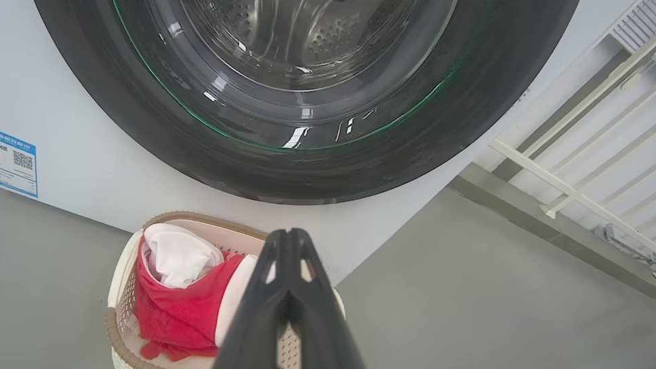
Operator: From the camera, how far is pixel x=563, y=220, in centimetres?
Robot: 161.7 centimetres
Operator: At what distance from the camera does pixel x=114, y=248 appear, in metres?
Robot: 0.476 metres
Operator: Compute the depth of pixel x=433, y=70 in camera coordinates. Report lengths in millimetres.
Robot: 375 millimetres
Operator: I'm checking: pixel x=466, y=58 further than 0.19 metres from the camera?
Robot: yes
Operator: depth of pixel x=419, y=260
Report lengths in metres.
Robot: 1.011 metres
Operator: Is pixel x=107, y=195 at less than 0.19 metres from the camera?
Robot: no
